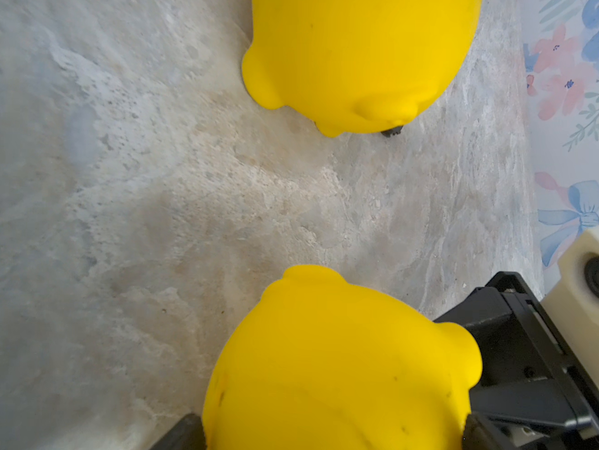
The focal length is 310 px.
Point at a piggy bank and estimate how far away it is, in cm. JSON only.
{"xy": [357, 50], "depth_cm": 11.2}
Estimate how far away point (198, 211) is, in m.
0.14
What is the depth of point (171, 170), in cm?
13.0
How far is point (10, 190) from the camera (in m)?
0.10
